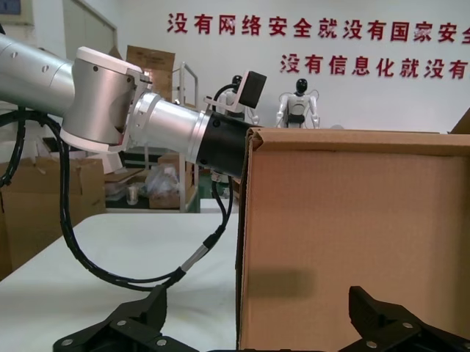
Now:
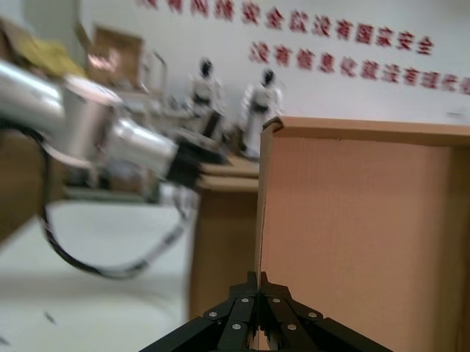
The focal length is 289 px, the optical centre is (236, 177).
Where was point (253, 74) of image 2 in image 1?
[286, 85]
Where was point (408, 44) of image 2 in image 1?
[452, 35]
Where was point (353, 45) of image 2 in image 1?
[388, 44]
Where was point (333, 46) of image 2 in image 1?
[366, 48]
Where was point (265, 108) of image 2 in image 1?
[301, 117]
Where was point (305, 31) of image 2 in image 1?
[334, 37]
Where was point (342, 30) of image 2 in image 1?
[375, 31]
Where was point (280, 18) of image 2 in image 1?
[308, 27]
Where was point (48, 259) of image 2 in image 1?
[74, 271]
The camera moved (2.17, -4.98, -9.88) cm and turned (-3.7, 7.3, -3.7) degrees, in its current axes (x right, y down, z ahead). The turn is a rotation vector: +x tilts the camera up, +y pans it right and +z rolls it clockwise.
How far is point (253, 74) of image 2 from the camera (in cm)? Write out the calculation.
Same point in image 1: (286, 85)
Lens distortion: small
With the camera's turn undone = (286, 85) rotated by (3.7, -7.3, 3.7) degrees = (256, 68)
Shift in y = 68 − 74 = -6 px, too small to triangulate
Depth by eye ≈ 431.2 cm
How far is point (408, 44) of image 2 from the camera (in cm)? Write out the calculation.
Same point in image 1: (452, 35)
Lens distortion: small
With the camera's turn undone = (452, 35) rotated by (3.7, -7.3, 3.7) degrees = (413, 37)
Shift in y = 37 − 44 = -7 px, too small to triangulate
Depth by eye ≈ 440.9 cm
